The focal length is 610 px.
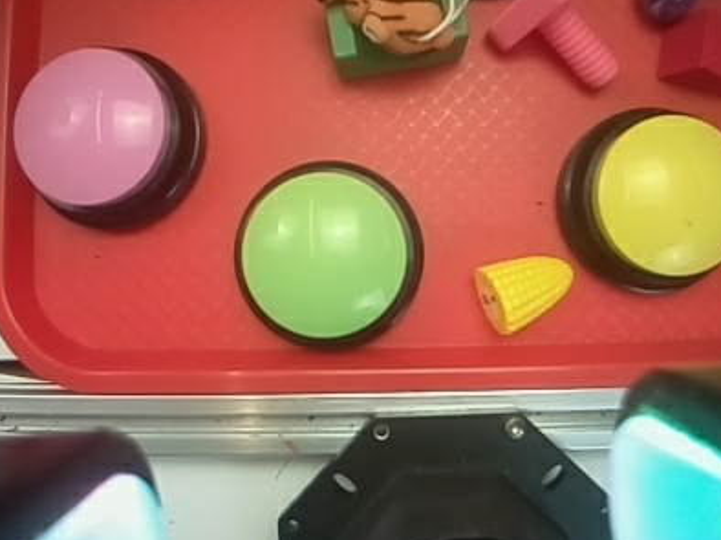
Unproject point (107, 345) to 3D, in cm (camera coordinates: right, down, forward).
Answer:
(-12.0, 3.6, 29.0)

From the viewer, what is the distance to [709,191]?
0.25 metres

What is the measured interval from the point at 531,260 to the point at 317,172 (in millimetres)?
103

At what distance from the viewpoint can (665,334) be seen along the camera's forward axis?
0.28m

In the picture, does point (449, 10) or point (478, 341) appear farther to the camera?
point (478, 341)

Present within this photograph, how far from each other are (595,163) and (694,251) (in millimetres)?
56

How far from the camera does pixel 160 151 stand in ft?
0.85

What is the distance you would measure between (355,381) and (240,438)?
0.06m

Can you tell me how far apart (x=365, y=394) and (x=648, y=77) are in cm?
20.5

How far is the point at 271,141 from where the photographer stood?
28.8cm

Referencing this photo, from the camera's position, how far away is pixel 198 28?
0.29m

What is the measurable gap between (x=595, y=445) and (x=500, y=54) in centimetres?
19.0

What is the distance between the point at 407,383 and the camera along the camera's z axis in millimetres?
273

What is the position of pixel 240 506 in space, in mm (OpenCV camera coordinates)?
(-57, 112, 288)

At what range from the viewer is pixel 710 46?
262mm

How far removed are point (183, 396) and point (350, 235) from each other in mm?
109

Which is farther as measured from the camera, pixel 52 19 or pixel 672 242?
pixel 52 19

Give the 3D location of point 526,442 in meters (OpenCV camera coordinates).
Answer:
(0.072, 0.075, 0.262)

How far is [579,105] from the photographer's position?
0.28m

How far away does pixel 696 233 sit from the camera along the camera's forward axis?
247 millimetres
